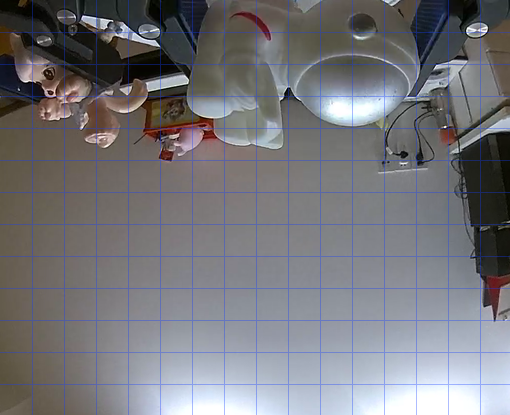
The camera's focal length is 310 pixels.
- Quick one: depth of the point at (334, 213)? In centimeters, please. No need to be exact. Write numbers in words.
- One hundred thirty-three centimetres
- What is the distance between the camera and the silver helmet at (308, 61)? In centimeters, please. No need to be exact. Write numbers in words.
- Seven centimetres
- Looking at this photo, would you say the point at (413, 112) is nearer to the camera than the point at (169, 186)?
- Yep
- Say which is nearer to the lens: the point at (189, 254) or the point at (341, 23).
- The point at (341, 23)
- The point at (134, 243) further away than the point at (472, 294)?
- Yep
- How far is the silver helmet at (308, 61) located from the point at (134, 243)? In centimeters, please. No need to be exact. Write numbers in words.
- One hundred sixty-two centimetres
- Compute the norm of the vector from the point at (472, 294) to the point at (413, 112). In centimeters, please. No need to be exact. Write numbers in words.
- Ninety-four centimetres
